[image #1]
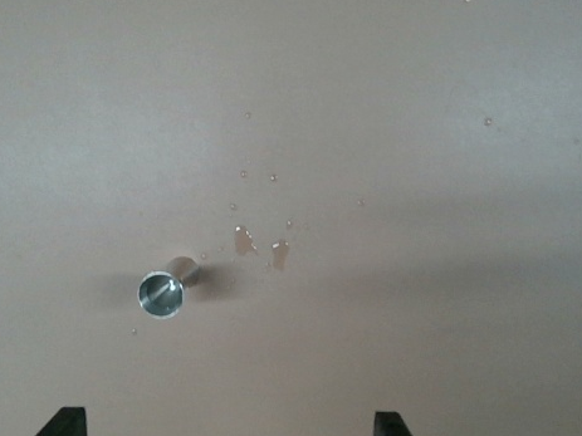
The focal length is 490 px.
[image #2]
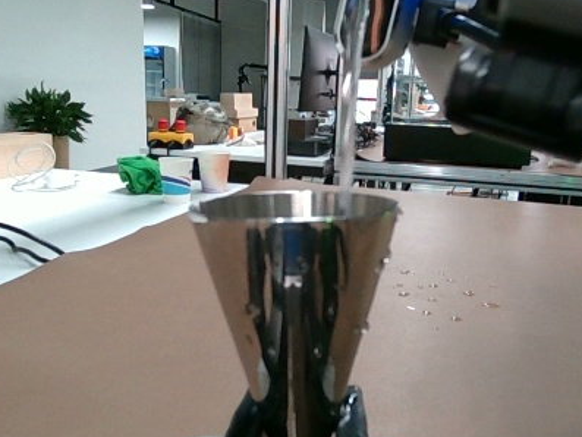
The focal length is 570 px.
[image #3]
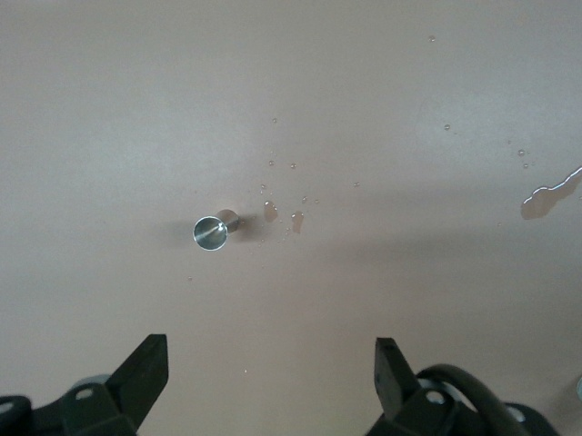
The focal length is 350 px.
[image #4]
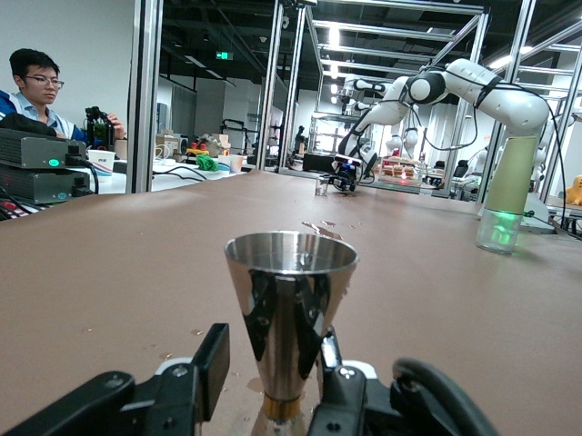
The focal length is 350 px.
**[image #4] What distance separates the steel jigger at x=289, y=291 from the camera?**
about 10.6 centimetres

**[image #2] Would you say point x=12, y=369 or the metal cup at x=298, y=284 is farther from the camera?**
point x=12, y=369

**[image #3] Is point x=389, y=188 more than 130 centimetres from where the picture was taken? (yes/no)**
no

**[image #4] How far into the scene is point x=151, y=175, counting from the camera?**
about 76.5 centimetres

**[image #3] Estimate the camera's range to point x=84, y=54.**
about 56.4 centimetres

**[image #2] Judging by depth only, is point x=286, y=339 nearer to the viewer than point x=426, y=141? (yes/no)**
yes

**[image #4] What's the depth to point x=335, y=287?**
about 10.9 centimetres

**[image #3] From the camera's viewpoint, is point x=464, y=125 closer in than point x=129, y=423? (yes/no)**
no

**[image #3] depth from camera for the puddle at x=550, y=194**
about 60.0 centimetres

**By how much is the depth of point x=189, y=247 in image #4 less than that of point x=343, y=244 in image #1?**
12.0 centimetres

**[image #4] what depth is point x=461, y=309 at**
about 39.9 centimetres

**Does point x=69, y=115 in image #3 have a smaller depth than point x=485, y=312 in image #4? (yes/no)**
no

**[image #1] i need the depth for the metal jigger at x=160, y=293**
about 49.8 centimetres

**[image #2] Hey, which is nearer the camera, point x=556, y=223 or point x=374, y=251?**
point x=374, y=251

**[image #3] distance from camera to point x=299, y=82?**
about 57.2 centimetres

